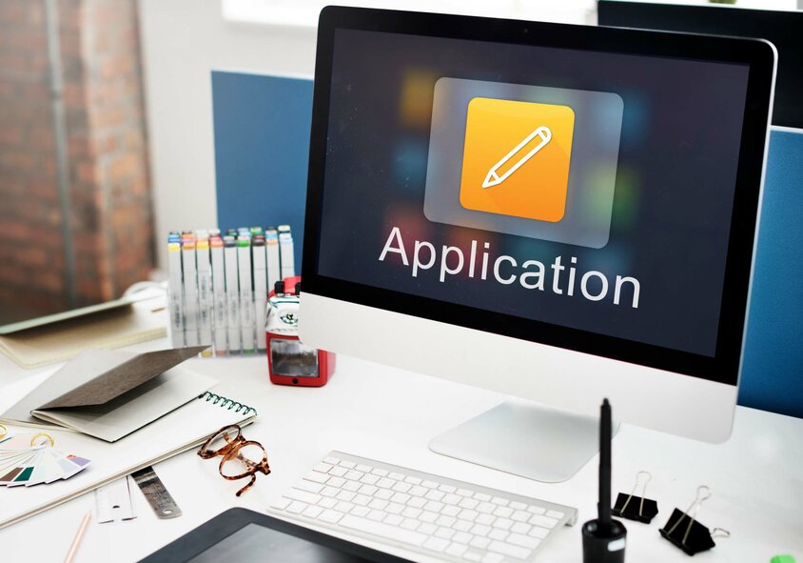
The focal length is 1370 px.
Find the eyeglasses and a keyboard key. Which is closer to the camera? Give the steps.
Eyeglasses: at (236, 455), depth ≈ 142.1 cm
Keyboard key: at (383, 530), depth ≈ 128.3 cm
Comparison: 128.3 < 142.1
Closer to the camera: keyboard key
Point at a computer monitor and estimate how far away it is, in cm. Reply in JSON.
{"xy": [536, 221], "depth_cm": 138.4}
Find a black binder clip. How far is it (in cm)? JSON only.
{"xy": [693, 529], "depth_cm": 129.0}
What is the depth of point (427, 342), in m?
1.454
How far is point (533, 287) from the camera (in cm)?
139.2
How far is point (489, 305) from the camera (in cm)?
141.9
